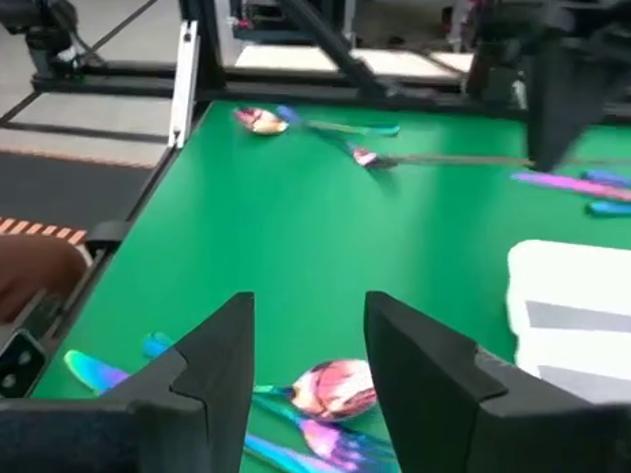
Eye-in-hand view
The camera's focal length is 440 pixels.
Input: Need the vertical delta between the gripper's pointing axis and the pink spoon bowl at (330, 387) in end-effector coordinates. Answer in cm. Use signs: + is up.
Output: -14.3
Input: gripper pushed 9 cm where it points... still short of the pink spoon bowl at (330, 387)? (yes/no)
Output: yes
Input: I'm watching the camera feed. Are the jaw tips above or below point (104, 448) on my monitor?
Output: above
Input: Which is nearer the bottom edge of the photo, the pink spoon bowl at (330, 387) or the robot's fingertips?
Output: the pink spoon bowl at (330, 387)
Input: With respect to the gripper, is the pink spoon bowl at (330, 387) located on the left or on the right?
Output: right
